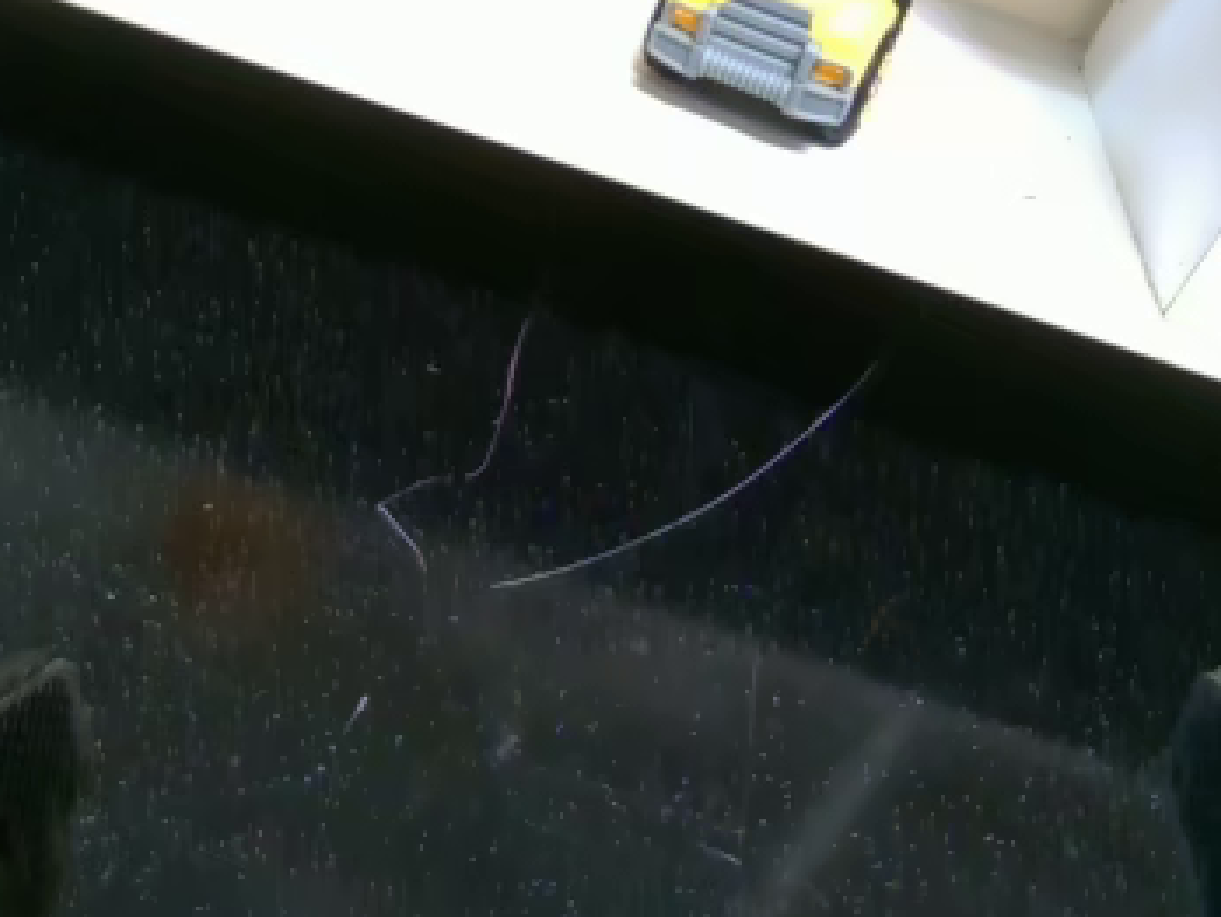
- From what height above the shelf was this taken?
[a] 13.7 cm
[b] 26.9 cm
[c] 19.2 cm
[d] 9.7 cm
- a
